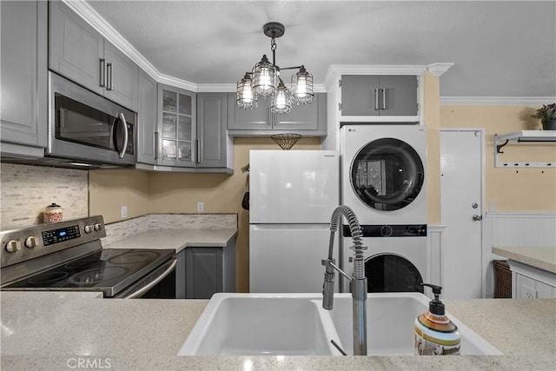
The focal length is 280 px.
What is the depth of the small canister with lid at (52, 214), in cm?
168.6
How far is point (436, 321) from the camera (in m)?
0.566
